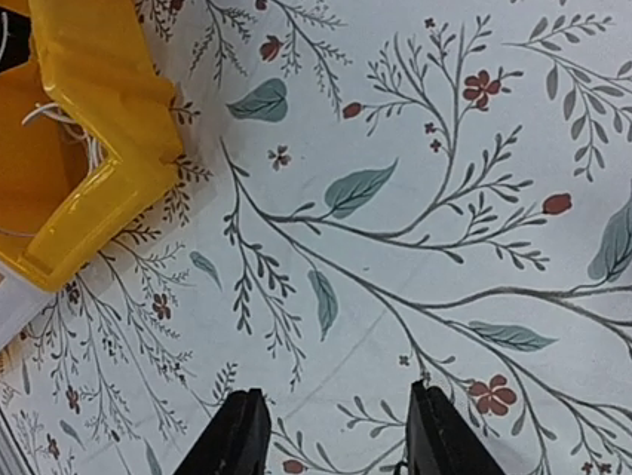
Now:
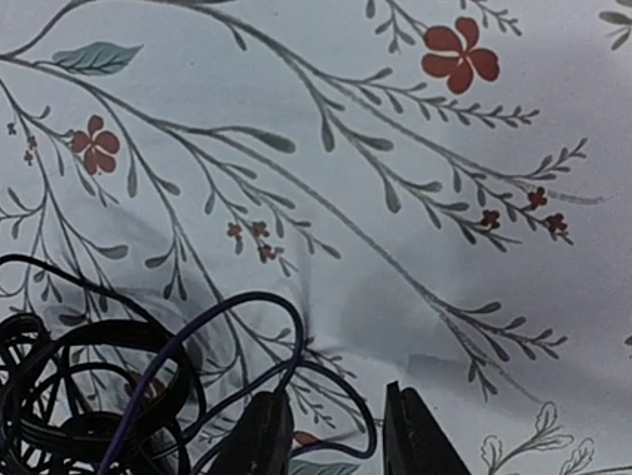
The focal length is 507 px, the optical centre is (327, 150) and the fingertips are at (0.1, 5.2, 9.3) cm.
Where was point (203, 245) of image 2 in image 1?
[559, 473]
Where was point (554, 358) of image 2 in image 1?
out of view
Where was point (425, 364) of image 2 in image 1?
out of view
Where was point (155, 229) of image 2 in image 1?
[524, 457]
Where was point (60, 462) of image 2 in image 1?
out of view
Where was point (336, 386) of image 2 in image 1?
out of view
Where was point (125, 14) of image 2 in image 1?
[548, 313]
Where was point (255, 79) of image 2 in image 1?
out of view
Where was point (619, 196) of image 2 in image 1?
out of view
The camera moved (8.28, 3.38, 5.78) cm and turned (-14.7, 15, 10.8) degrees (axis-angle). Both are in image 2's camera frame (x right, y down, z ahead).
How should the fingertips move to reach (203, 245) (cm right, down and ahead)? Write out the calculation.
Same point in image 1: (559, 473)
Lens distortion: too large to triangulate
Depth ≈ 11.6 cm
Right of the camera = (x - centre x) × depth / focal length = (203 - 327) × 11.6 / 507 = -2.8 cm
Down from the camera = (y - centre y) × depth / focal length = (245 - 150) × 11.6 / 507 = 2.2 cm
Offset = (right, down, depth) - fingertips = (-2.8, 2.2, 11.6) - (0.1, 5.2, 9.3) = (-2.9, -3.0, 2.3) cm
If I closed now, would that point be between the fingertips? no
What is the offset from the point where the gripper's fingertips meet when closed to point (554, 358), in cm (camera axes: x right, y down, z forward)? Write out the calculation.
Same point in image 1: out of view, so can't triangulate
Depth ≈ 9.8 cm
Right of the camera ≈ 5.0 cm
Down from the camera ≈ 4.6 cm
Offset = (right, down, depth) - fingertips = (5.0, 4.6, 9.8) - (0.1, 5.2, 9.3) = (4.9, -0.6, 0.5) cm
If I closed now, would that point be between the fingertips? maybe
